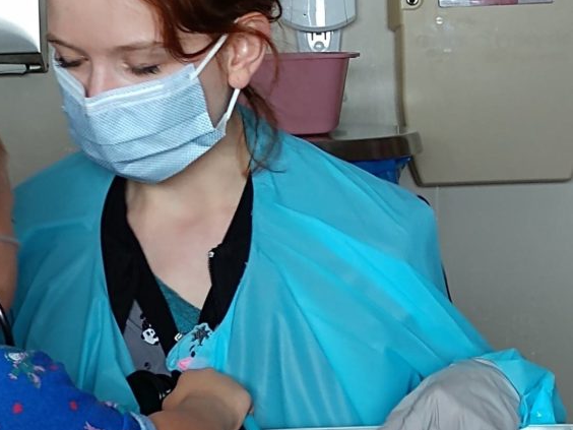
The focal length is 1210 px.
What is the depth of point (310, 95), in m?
2.40
